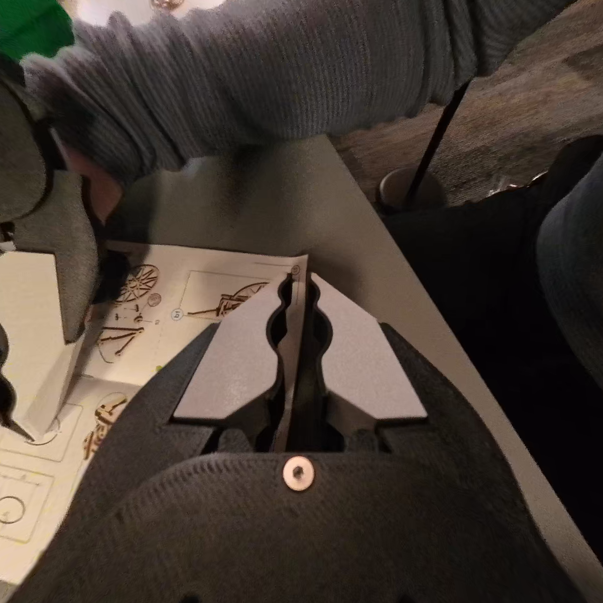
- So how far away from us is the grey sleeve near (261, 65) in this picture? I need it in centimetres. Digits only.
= 14.1
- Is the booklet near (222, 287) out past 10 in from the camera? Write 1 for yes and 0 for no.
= 0
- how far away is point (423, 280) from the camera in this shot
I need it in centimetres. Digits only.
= 28.4
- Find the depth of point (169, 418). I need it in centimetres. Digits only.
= 6.4
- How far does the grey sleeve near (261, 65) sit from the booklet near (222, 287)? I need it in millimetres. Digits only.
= 127
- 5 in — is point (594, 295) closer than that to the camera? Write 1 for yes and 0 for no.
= 0
